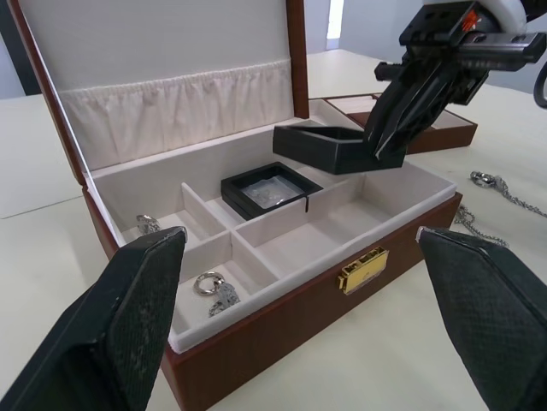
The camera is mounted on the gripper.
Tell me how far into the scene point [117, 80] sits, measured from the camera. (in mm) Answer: The camera is 254mm from point [117, 80].
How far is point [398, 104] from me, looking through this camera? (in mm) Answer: It's roughly 212mm from the lens.
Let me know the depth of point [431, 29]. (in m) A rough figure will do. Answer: The depth is 0.20m.
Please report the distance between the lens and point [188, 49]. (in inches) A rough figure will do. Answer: It's about 11in away.
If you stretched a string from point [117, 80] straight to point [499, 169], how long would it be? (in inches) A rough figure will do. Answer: Looks like 16in.
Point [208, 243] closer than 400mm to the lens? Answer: Yes
